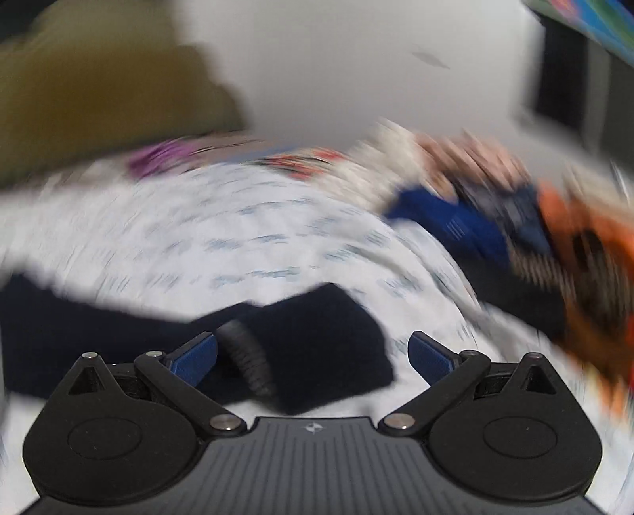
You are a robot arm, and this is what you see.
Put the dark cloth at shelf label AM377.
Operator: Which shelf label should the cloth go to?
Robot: AM377
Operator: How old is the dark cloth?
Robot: Can't tell from a photo.
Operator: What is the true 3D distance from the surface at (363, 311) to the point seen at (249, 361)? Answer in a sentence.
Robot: The surface at (363, 311) and the point seen at (249, 361) sit about 3.4 inches from each other.
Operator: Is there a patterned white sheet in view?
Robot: Yes, there is.
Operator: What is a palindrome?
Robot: A palindrome is a word or phrase that reads the same forwards and backwards.
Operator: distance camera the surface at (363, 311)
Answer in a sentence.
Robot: The surface at (363, 311) lies at roughly 8.0 inches from the camera.
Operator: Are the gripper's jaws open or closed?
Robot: The gripper's jaws are open.
